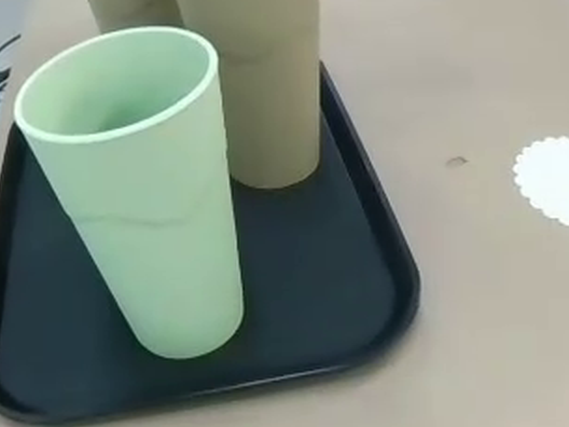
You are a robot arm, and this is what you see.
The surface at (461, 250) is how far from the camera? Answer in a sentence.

The estimated depth of the surface at (461, 250) from the camera is 40.3 centimetres.

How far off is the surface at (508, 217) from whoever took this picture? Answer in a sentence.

Measured from the camera, the surface at (508, 217) is 42.1 centimetres away.

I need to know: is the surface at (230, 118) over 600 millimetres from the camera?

No

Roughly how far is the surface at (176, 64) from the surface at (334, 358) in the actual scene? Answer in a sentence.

The real-world distance between the surface at (176, 64) and the surface at (334, 358) is approximately 16.9 centimetres.

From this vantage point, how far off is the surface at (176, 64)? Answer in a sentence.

The distance from the camera to the surface at (176, 64) is 30.5 centimetres.

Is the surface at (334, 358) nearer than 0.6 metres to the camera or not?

Yes

